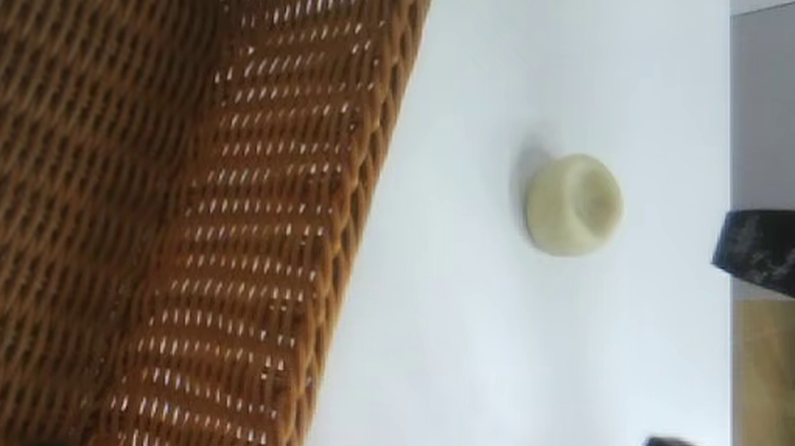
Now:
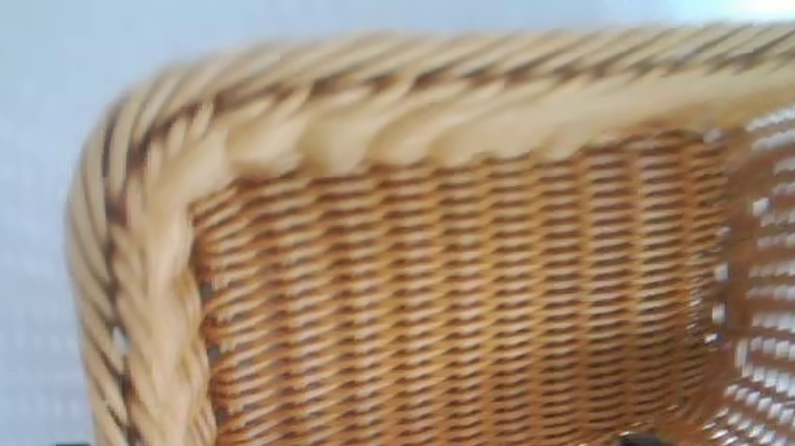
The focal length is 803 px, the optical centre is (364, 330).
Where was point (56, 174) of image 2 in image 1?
out of view
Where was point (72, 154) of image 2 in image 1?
out of view
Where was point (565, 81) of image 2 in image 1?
out of view
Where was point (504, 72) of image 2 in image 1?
out of view
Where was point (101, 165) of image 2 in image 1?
out of view
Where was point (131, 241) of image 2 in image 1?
out of view
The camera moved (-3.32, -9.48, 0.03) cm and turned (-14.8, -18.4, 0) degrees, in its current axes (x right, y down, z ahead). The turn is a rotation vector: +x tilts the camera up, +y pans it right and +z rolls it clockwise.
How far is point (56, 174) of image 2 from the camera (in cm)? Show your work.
Same point in image 1: out of view, so can't triangulate
Depth by eye ≈ 23.7 cm
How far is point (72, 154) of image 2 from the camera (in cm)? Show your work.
Same point in image 1: out of view, so can't triangulate
Depth by eye ≈ 23.7 cm
